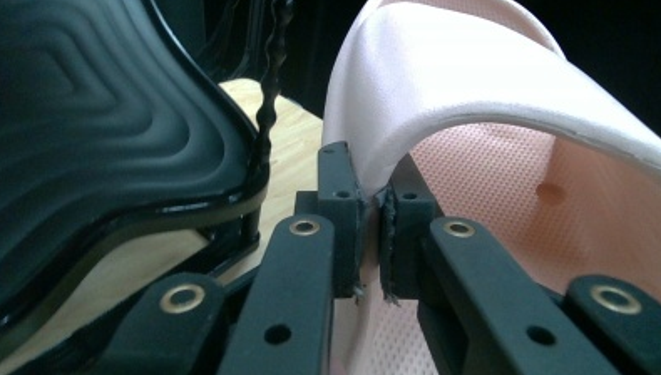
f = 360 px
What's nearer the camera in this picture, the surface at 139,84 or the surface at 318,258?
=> the surface at 318,258
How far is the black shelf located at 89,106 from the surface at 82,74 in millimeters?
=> 30 mm
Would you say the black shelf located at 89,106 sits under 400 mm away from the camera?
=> yep
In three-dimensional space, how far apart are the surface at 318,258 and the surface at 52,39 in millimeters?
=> 311 mm
